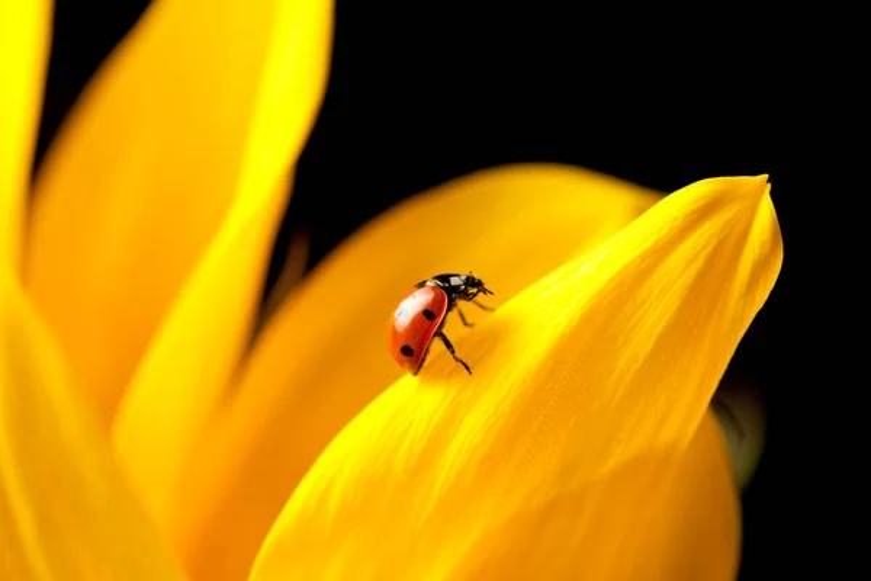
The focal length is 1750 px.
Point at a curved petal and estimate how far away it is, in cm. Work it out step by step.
Location: (542, 400)
Endpoints: (259, 578), (777, 230)
Span in the image = √((777 − 259)² + (578 − 230)²) = 624 px
Actual span ≈ 3.6 cm
Depth = focal length × actual span / span in the image = 1750 × 3.6 / 624 = 10.1 cm
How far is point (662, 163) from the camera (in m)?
0.149
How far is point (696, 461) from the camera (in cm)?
10.7
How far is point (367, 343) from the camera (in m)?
0.132
